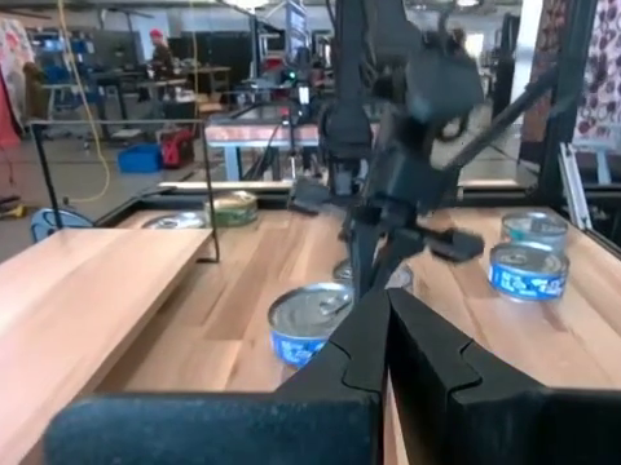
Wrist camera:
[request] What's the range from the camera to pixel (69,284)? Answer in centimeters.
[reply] It's roughly 42.5 cm from the lens.
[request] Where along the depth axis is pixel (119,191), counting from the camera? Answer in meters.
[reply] 3.546 m or so.
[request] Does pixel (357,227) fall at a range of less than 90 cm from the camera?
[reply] yes
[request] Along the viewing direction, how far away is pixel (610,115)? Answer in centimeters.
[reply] The camera is 247.7 cm from pixel (610,115).
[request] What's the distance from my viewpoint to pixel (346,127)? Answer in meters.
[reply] It's roughly 0.656 m from the lens.
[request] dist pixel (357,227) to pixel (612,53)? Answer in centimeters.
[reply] It's about 302.5 cm.
